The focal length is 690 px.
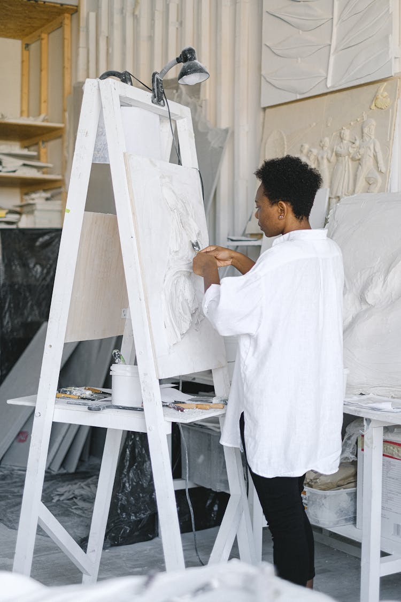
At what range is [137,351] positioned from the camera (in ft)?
6.60

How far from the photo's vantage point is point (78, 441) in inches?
165

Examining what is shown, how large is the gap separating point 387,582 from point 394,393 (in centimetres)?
80

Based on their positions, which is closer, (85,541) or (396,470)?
(396,470)

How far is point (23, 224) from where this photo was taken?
5.12 m

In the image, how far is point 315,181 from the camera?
2061 mm

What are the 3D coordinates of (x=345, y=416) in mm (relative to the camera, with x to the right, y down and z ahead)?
(620, 493, 2947)

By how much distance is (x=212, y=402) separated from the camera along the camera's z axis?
2.25m

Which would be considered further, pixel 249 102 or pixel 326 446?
pixel 249 102

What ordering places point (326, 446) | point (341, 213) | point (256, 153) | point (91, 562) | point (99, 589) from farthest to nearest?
1. point (256, 153)
2. point (341, 213)
3. point (91, 562)
4. point (326, 446)
5. point (99, 589)

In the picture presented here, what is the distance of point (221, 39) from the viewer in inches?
149

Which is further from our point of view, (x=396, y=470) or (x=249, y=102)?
(x=249, y=102)

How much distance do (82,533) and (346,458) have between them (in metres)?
1.35

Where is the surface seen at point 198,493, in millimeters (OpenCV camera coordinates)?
(-9, 912, 3256)

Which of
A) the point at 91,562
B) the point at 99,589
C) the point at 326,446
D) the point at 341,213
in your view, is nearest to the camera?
the point at 99,589

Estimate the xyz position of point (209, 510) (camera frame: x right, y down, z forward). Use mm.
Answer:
(45, 1012, 3326)

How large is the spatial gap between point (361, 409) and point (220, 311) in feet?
2.06

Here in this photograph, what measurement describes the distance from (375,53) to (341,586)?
2.16m

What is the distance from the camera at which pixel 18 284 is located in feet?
15.3

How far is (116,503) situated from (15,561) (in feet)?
2.91

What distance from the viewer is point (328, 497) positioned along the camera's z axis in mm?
2510

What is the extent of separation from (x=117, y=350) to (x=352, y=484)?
1051mm

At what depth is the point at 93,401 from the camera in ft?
7.27
